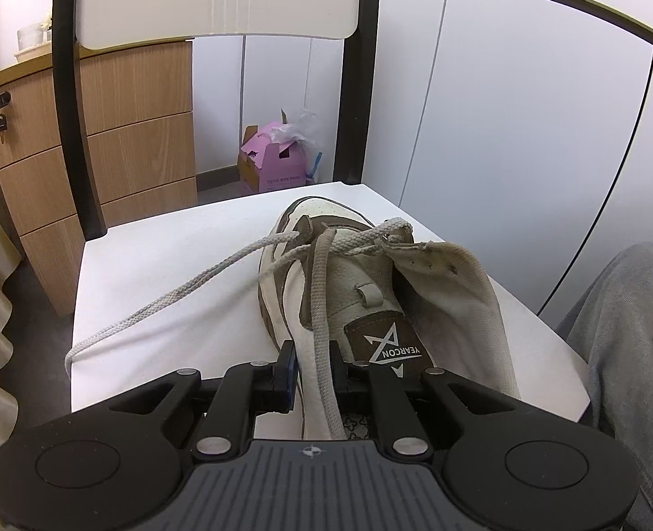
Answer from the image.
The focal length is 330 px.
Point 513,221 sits 48.7 cm from the camera.
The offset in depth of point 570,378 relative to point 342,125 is -18.3 cm.
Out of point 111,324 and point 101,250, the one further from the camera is point 101,250.
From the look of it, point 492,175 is 49.3 cm from the camera.
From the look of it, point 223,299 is 24.2 cm from the camera.
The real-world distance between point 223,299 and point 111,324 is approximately 8.9 cm.
